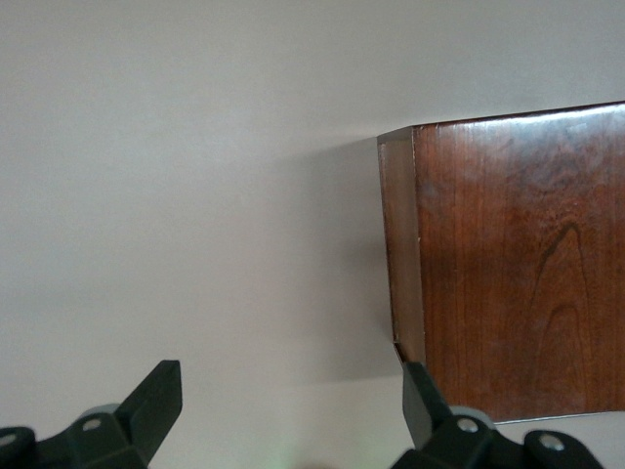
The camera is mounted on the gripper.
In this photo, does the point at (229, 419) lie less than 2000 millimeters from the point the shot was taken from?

Yes

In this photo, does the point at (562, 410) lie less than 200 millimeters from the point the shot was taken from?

No

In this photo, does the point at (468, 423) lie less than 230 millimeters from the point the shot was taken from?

Yes

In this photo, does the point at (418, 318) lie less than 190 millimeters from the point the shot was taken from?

No

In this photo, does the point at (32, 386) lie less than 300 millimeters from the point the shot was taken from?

No

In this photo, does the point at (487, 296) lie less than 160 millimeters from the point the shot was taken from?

No

